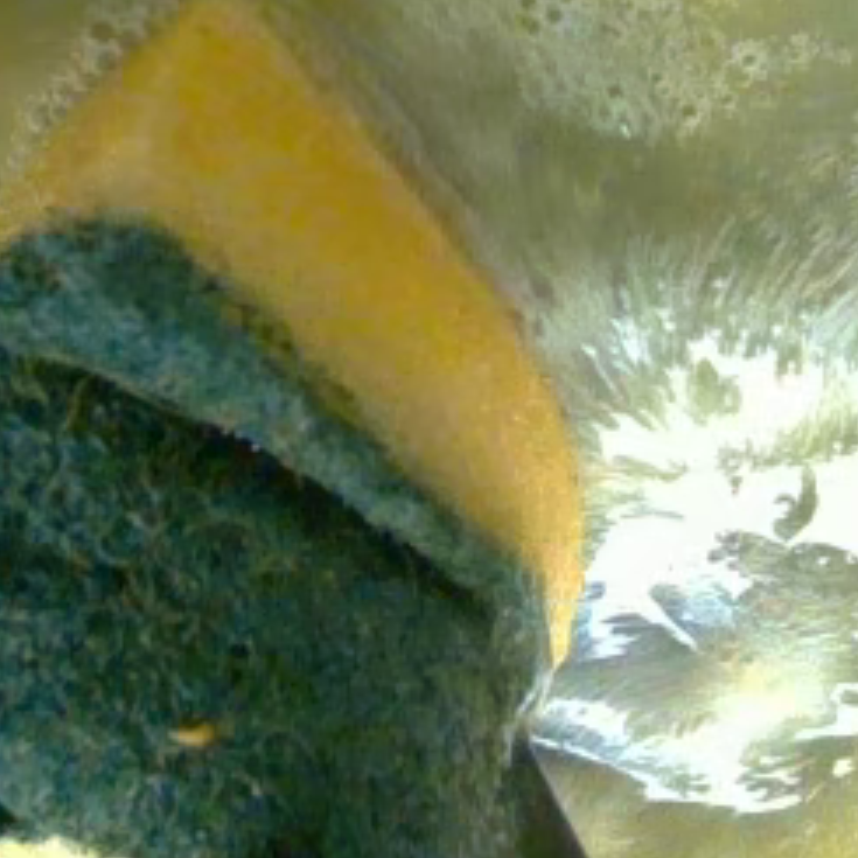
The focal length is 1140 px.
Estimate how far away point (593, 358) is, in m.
0.088
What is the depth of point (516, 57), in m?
0.078
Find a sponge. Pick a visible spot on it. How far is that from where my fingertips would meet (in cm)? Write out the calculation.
Where the fingertips would meet: at (394, 738), depth ≈ 9.5 cm
Sponge: at (166, 635), depth ≈ 6.7 cm
Forward = object depth − fingertip depth = 6.7 − 9.5 = -2.8 cm
Right of the fingertips ≈ -1.3 cm
Down from the fingertips ≈ -1.6 cm
Straight-line distance = √(forward² + right² + down²) = √((-2.8)² + (-1.3)² + (-1.6)²) = 3.5 cm
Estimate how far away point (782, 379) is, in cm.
9.0
